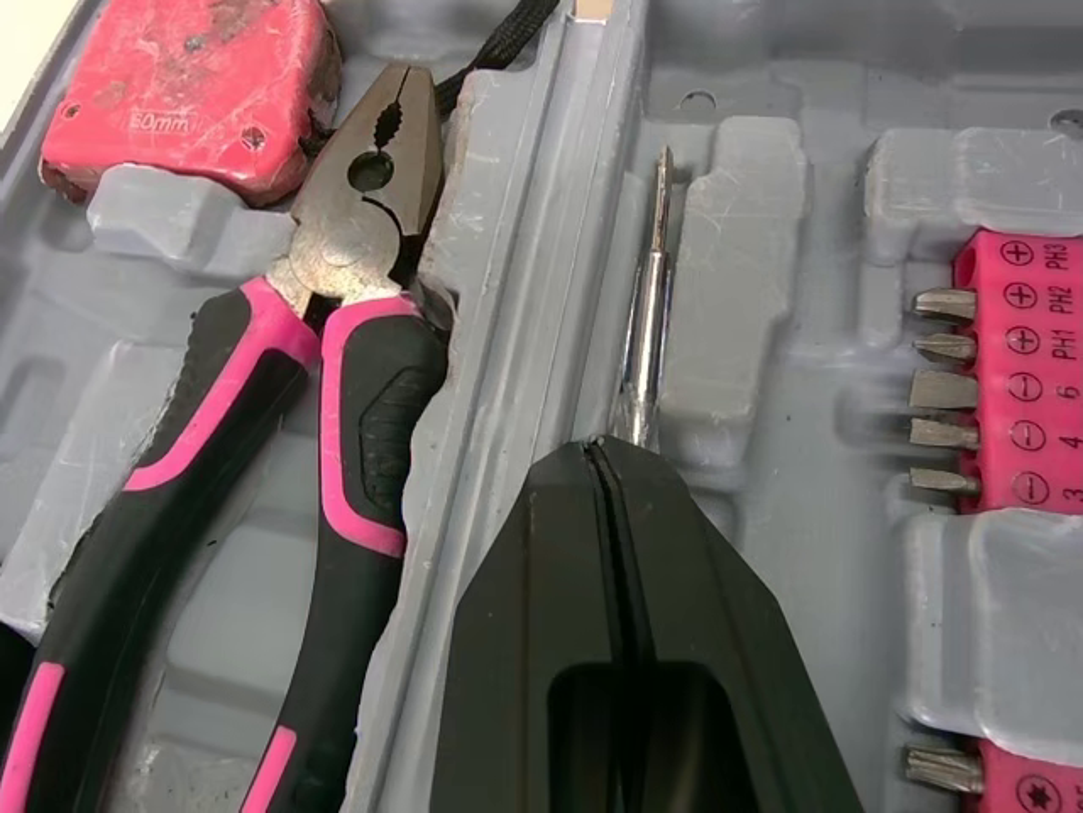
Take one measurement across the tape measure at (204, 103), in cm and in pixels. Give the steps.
Actual size ≈ 6.1 cm
Edge pixels: (60, 103), (335, 103)
Size in the image = 335 - 60 = 275 px
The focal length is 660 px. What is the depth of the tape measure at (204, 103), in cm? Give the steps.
Distance = focal length · actual size / size in the image = 660 · 6.1 / 275 = 14.6 cm
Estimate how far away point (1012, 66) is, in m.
0.129
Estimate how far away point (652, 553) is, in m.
0.069
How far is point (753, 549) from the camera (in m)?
0.104
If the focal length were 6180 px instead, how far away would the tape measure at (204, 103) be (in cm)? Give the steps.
Distance = focal length · actual size / size in the image = 6180 · 6.1 / 275 = 137.1 cm
